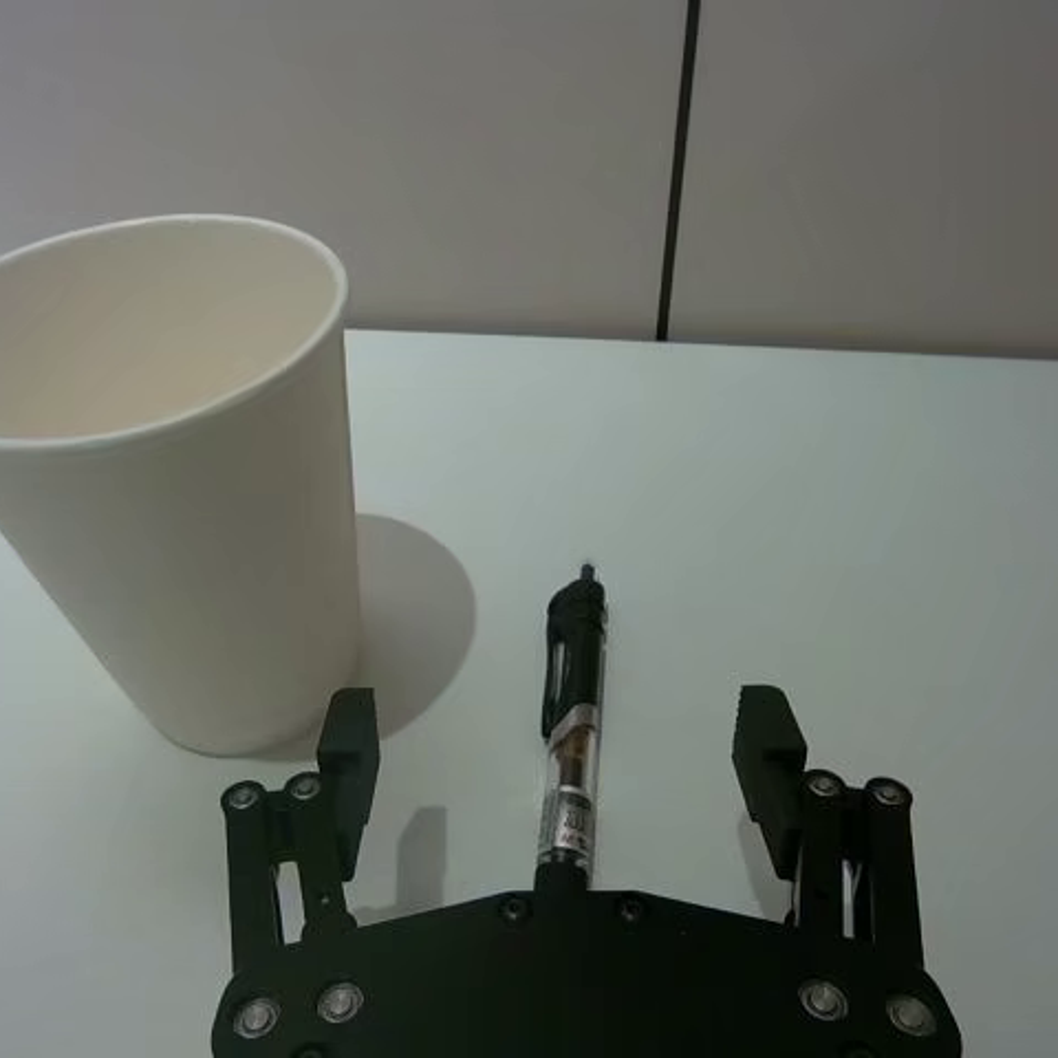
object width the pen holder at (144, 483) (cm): 8
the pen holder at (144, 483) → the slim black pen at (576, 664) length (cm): 12
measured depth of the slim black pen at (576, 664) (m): 0.23
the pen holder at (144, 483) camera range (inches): 6
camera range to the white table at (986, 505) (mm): 285
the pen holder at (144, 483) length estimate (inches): 5
